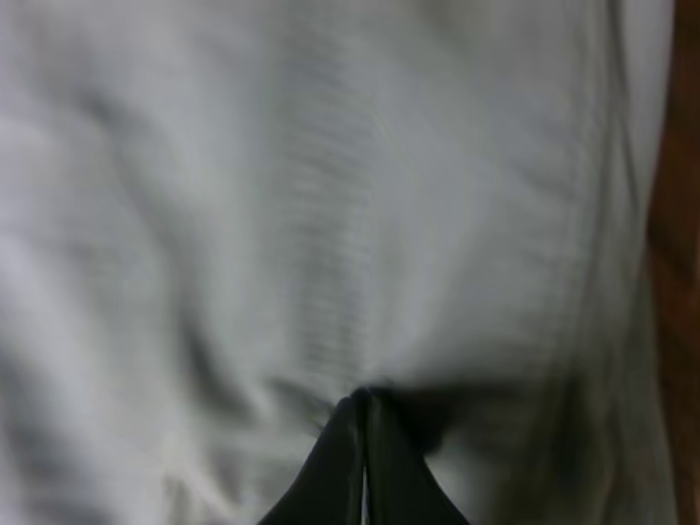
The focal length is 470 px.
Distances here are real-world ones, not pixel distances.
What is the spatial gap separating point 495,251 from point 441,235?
0.042 feet

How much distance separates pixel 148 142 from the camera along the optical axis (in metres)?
0.139

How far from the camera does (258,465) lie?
132mm

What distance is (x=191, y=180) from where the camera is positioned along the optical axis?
13.4cm

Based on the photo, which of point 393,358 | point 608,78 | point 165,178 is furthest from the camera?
point 165,178

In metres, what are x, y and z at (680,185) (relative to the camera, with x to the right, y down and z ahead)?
(0.066, -0.015, 0.092)

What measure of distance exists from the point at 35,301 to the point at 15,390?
0.036 metres

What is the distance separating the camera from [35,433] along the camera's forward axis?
0.551 ft

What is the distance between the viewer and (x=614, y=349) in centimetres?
10.0

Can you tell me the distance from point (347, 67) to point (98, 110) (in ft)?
0.271

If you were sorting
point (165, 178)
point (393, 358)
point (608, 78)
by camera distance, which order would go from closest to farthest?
point (608, 78)
point (393, 358)
point (165, 178)

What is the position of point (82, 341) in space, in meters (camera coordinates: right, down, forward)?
(-0.086, 0.025, 0.154)

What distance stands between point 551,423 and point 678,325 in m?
0.034

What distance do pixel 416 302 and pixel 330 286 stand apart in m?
0.023

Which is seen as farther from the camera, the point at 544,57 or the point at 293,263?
the point at 293,263

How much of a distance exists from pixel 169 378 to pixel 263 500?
0.145 feet

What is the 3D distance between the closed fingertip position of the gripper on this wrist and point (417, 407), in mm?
19

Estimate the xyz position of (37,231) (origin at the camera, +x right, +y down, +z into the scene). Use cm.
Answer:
(-10.2, -1.0, 15.7)

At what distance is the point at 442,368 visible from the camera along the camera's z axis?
0.109 meters

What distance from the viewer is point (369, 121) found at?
112 mm

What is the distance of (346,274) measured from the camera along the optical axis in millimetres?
119

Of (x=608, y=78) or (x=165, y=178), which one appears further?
(x=165, y=178)

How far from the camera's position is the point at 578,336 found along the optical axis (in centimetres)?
10.1

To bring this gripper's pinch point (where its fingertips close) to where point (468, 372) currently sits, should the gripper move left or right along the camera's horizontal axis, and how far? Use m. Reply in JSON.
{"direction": "right", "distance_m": 0.024}

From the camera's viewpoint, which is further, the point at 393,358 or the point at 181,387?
the point at 181,387

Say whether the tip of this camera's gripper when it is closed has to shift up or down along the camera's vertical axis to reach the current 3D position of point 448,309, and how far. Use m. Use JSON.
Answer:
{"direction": "up", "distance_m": 0.023}

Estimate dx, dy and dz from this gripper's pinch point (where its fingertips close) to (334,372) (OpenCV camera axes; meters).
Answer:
(-0.007, -0.007, 0.025)
